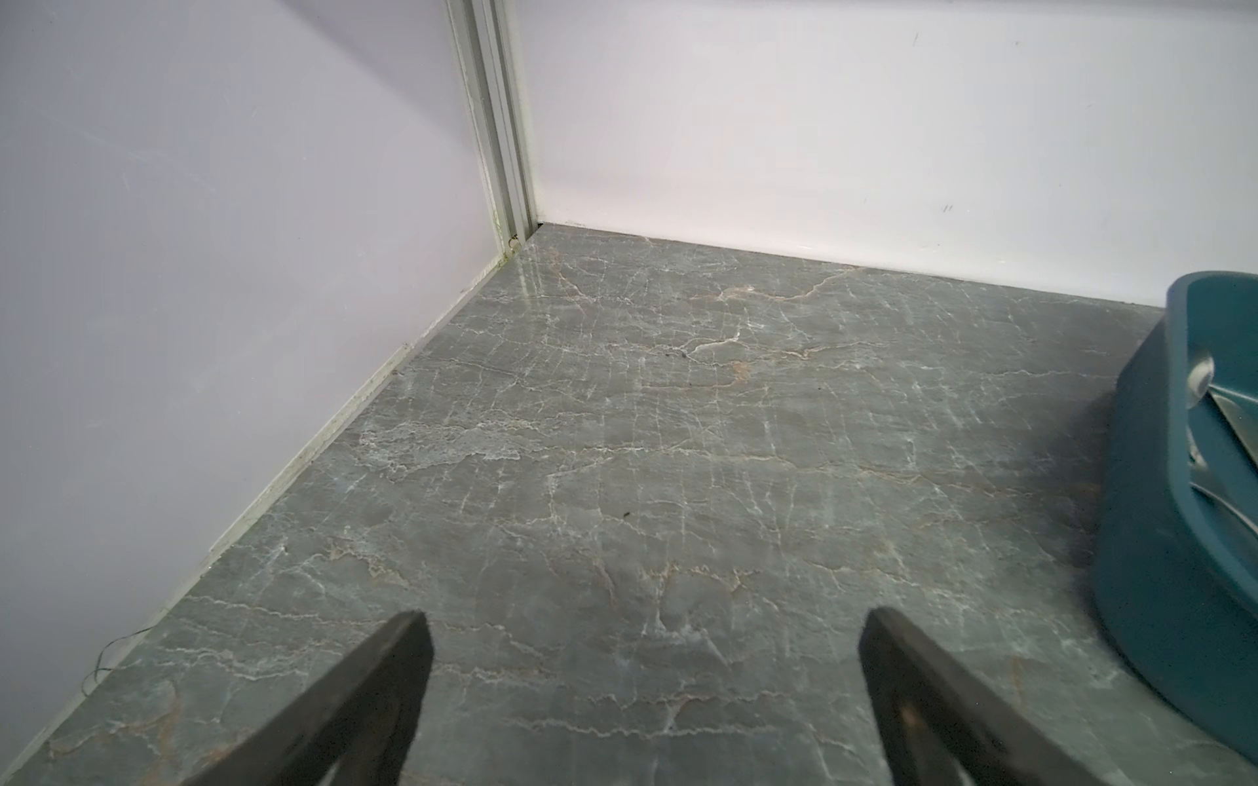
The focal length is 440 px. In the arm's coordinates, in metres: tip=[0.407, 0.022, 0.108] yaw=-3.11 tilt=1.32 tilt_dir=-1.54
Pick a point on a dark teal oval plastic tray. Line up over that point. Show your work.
Dark teal oval plastic tray: at (1155, 607)
Spot straight below the gripper: (633, 757)
Error right in the picture ≈ 0.189 m
Error up in the picture ≈ 0.031 m
Picture right, in the arm's axes = (cos(yaw), sin(yaw)) = (cos(-3.11), sin(-3.11)) = (-1.000, -0.032)
Picture up, in the arm's axes = (-sin(yaw), cos(yaw)) = (0.032, -1.000)
Move = error right × picture right + error up × picture up = 0.189 × (-1.000, -0.032) + 0.031 × (0.032, -1.000) = (-0.188, -0.037) m
Goal = tip + move = (0.407, 0.022) + (-0.188, -0.037) = (0.219, -0.015) m
Distance to move = √((-0.188)² + (-0.037)²) = 0.192 m
Lined up to begin with (within 0.02 m)? 0.192 ≥ 0.02, so no
